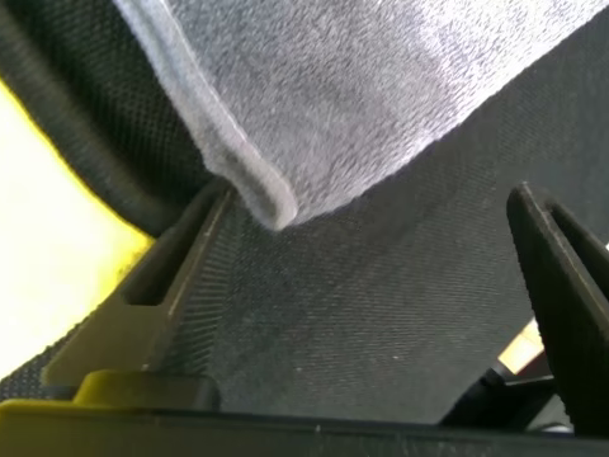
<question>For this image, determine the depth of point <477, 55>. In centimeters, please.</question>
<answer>13.9 cm</answer>
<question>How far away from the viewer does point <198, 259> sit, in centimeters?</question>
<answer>9.3 cm</answer>
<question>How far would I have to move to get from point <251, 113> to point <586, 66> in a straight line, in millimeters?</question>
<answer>176 mm</answer>
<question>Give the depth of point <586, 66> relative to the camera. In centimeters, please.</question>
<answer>19.0 cm</answer>
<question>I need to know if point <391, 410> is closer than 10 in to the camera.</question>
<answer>Yes</answer>
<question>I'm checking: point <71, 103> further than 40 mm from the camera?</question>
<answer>Yes</answer>
